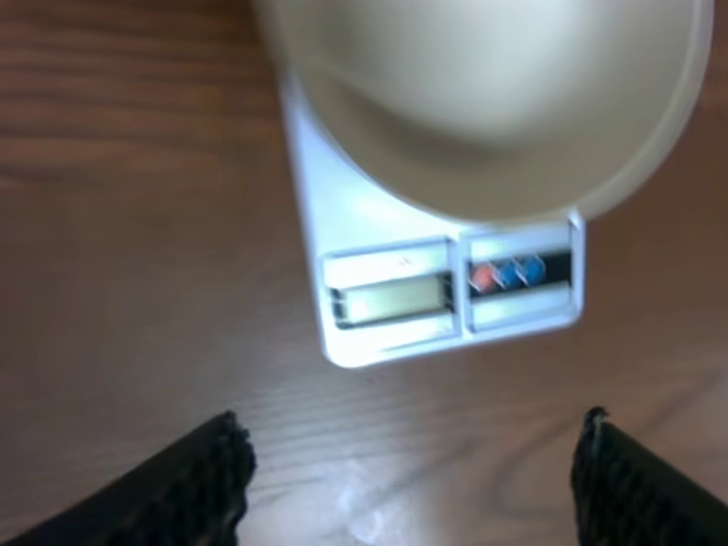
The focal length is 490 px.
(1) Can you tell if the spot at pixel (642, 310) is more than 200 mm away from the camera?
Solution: Yes.
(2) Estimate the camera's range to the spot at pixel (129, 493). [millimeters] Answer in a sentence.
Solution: The depth of the spot at pixel (129, 493) is 67 mm.
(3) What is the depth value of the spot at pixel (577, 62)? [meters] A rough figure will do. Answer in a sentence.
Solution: From the lens, the spot at pixel (577, 62) is about 0.22 m away.
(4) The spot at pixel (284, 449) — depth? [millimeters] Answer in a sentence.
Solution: Measured from the camera, the spot at pixel (284, 449) is 275 mm away.
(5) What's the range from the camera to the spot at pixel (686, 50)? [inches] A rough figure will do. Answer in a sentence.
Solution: The spot at pixel (686, 50) appears at a camera distance of 7 in.
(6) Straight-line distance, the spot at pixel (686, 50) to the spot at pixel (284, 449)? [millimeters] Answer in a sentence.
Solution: Going straight from the spot at pixel (686, 50) to the spot at pixel (284, 449) covers 267 mm.
